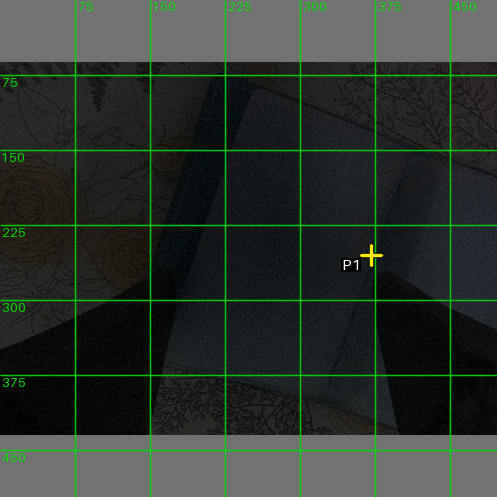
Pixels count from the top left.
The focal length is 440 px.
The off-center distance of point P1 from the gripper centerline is four centimetres to the right.
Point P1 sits sixteen centimetres from the camera.
